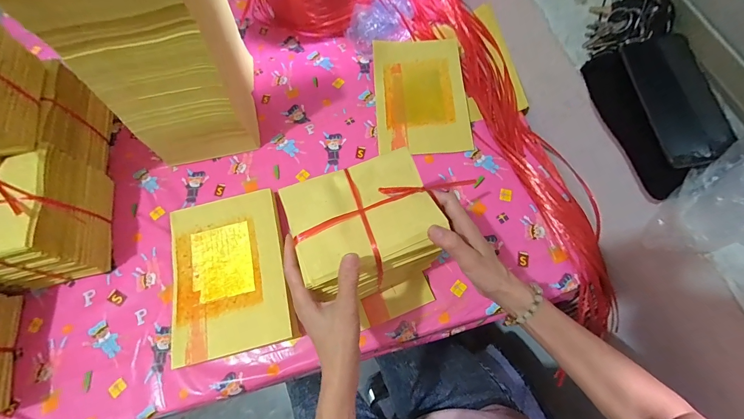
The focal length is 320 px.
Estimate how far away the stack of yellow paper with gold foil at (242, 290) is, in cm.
49.0
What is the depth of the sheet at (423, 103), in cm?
59.7
